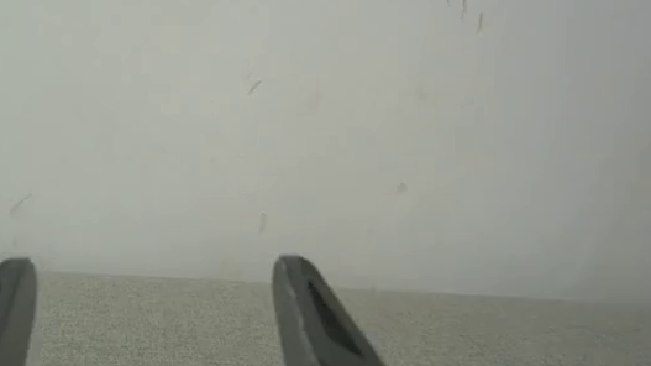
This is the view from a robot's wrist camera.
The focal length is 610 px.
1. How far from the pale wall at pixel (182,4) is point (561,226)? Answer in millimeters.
about 425 mm
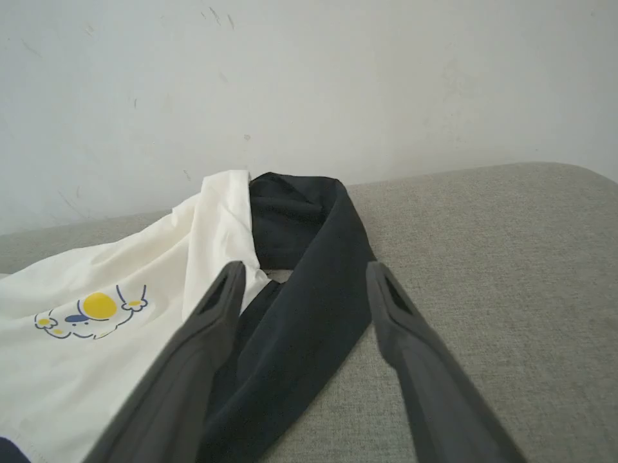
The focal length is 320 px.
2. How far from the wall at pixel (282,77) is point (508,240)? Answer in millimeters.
about 341 mm
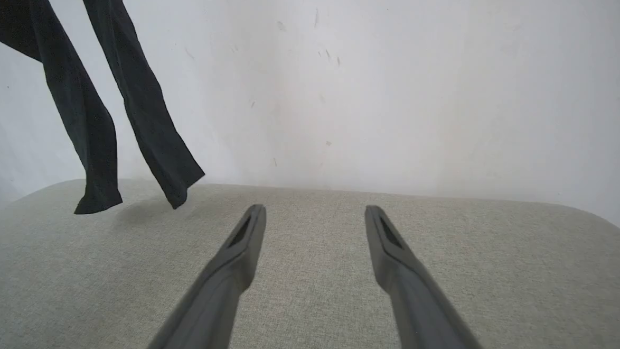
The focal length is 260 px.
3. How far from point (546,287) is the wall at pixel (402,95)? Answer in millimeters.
about 331 mm
